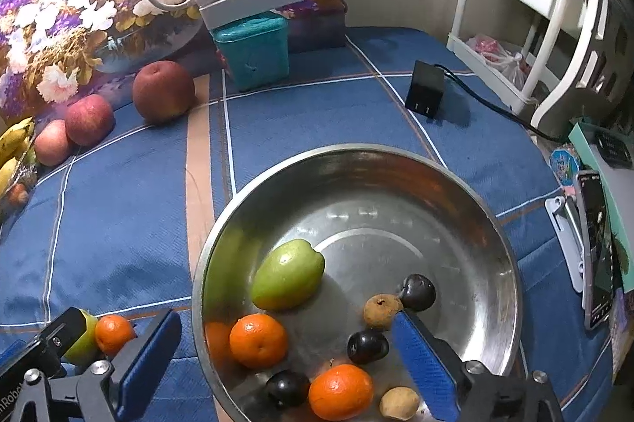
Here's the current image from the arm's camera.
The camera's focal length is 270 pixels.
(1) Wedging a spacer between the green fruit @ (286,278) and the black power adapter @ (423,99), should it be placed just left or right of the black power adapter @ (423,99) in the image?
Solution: Left
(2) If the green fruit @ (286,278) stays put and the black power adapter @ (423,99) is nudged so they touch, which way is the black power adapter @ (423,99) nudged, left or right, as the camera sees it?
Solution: Left
